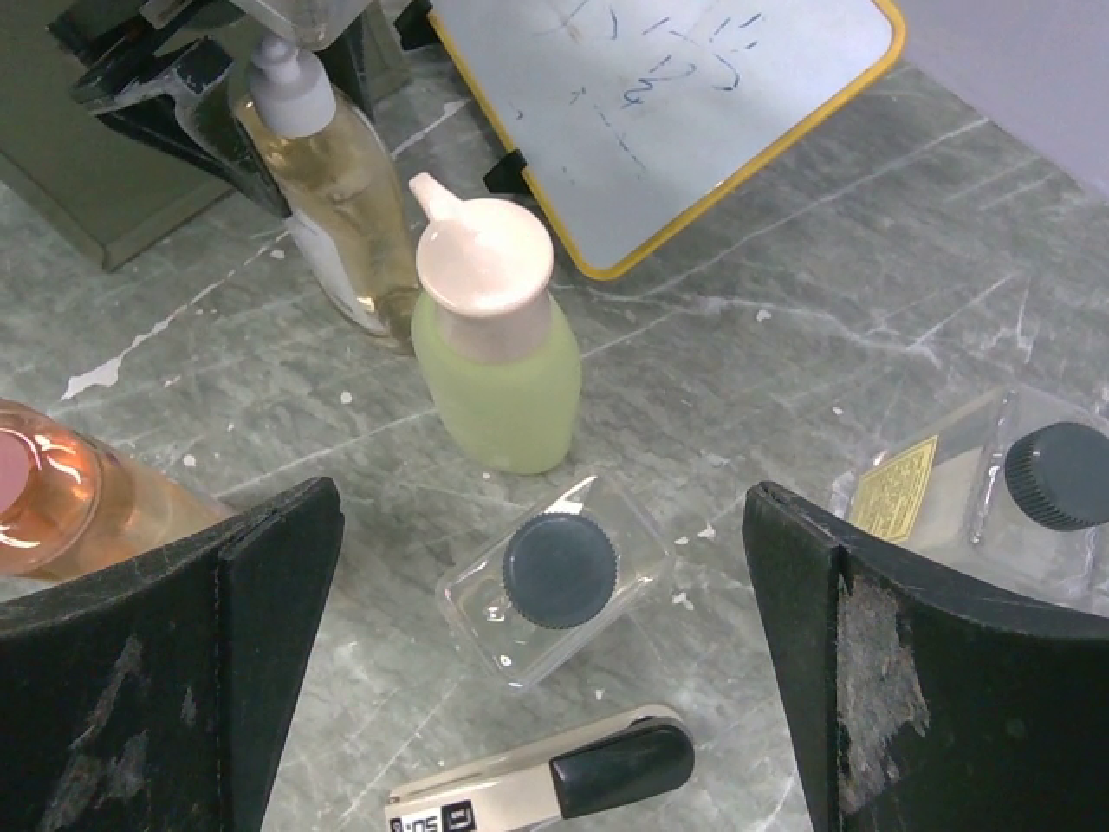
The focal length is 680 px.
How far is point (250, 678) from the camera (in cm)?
10.5
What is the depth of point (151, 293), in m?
0.426
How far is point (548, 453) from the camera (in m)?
0.364
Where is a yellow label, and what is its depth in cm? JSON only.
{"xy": [891, 493], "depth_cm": 31.2}
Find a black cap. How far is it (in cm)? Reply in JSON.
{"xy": [560, 559], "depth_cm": 20.7}
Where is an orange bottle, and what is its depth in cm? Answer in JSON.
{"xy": [82, 510], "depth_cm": 22.3}
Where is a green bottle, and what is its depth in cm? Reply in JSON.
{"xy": [494, 345], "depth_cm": 25.6}
